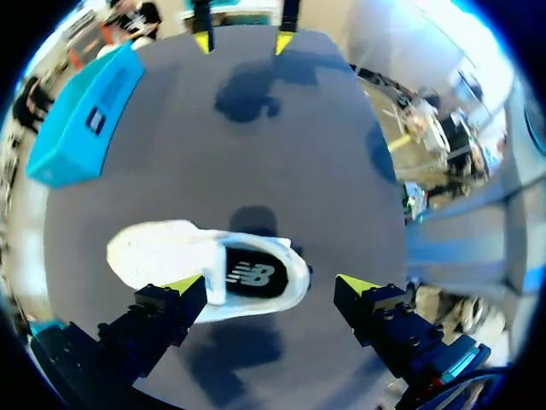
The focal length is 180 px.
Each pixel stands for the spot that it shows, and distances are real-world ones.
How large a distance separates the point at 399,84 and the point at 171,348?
2.97 meters

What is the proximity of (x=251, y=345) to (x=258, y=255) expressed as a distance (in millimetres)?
160

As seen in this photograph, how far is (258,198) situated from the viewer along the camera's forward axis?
0.28m

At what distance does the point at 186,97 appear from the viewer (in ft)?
1.01

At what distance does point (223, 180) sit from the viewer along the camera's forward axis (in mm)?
279

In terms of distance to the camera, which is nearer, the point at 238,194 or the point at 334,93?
the point at 238,194

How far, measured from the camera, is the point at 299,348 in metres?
0.23

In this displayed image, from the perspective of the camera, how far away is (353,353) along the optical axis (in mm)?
236

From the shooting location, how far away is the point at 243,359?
21.9 cm

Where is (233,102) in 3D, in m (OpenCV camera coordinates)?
(-0.077, -0.216, 0.315)

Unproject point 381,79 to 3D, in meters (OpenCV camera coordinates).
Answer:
(1.389, -1.638, 1.500)

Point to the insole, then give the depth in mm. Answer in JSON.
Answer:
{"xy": [253, 275], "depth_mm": 212}

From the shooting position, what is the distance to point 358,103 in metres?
0.36

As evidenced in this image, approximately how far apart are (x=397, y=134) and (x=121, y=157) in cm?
204.6

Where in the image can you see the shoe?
(171, 257)

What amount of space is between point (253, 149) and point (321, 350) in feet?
1.22

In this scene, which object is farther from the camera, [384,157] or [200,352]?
[384,157]

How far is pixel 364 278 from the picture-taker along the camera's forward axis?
270mm
